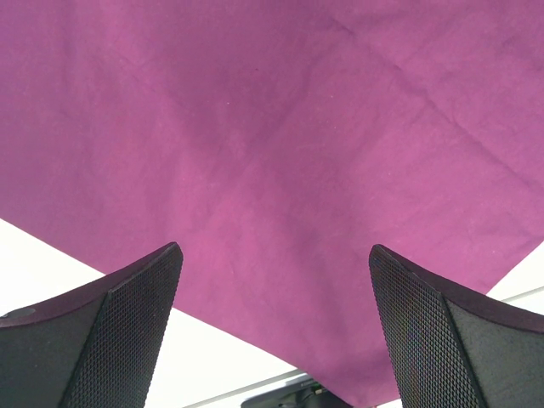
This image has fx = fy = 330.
> Pixel [457, 218] or pixel [305, 104], farther from camera?
[A] pixel [305, 104] [B] pixel [457, 218]
B
> What is the distance between the camera and pixel [48, 294]?
[A] 13.0 inches [B] 23.9 inches
A
> Tell me how far into the scene pixel [246, 223] sits, measured from the camera.
[A] 48.3 inches [B] 95.4 inches [C] 12.4 inches [D] 24.5 inches
C
